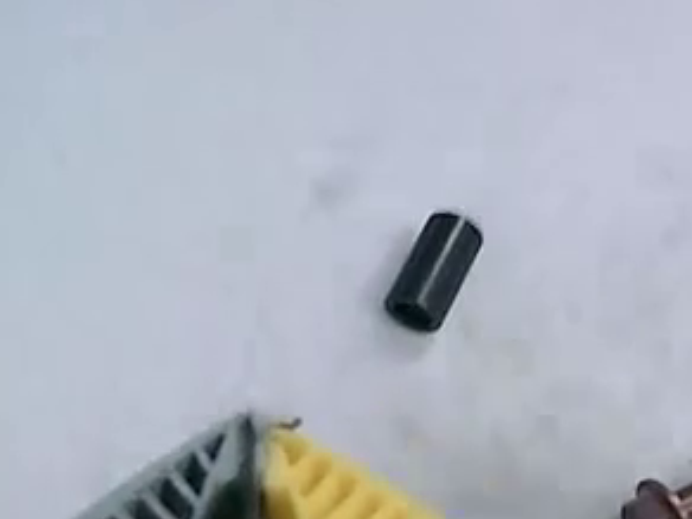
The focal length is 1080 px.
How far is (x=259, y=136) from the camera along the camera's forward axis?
0.32m

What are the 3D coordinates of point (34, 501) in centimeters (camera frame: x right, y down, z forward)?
(-7.7, 6.0, 26.4)

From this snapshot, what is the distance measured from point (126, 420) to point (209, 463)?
0.546 ft

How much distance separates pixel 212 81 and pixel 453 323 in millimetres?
107

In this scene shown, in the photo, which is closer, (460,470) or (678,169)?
(460,470)

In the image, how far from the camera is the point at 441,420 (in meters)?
0.28

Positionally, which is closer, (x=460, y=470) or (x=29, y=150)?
(x=460, y=470)

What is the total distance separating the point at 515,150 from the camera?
0.32 m

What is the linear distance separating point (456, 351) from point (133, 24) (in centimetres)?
14.8

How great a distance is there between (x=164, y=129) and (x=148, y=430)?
94 millimetres

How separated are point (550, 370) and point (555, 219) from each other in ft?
0.15

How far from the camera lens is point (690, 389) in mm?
279

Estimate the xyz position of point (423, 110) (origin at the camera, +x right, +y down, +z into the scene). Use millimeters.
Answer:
(23, -45, 323)

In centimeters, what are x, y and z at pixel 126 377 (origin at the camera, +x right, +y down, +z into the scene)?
(-5.7, 3.1, 28.0)

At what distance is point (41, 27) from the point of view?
33.8cm

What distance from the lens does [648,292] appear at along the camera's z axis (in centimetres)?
29.3

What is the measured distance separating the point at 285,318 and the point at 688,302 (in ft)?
0.35

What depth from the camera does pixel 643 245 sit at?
300mm

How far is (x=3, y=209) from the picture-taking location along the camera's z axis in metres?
0.30

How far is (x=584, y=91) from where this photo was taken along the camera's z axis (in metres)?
0.33
